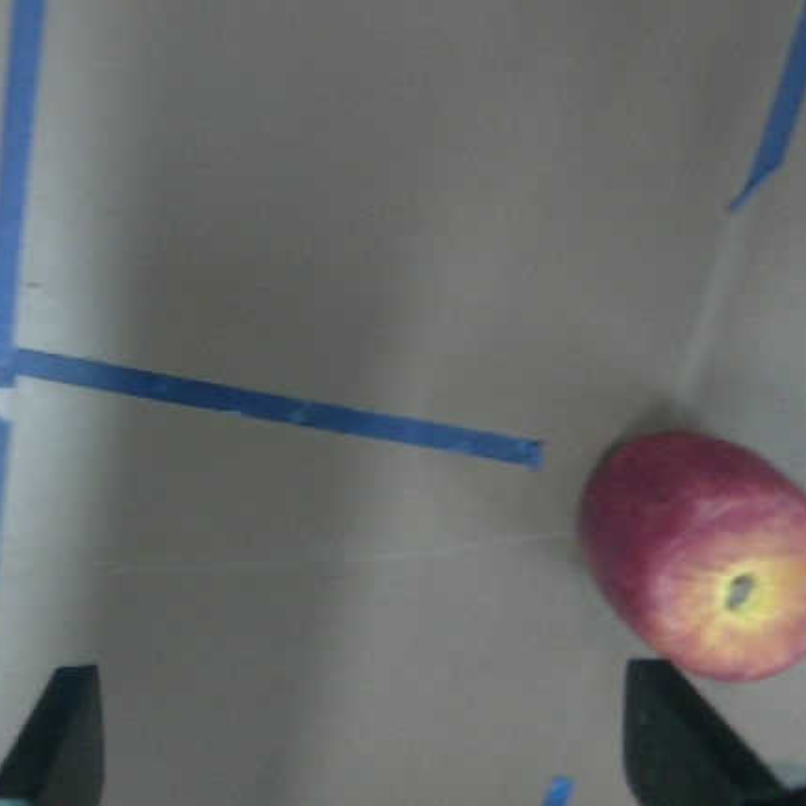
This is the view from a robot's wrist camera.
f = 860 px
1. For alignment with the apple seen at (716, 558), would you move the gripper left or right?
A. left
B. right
B
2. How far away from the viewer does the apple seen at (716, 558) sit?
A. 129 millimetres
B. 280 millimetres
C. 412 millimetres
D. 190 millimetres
B
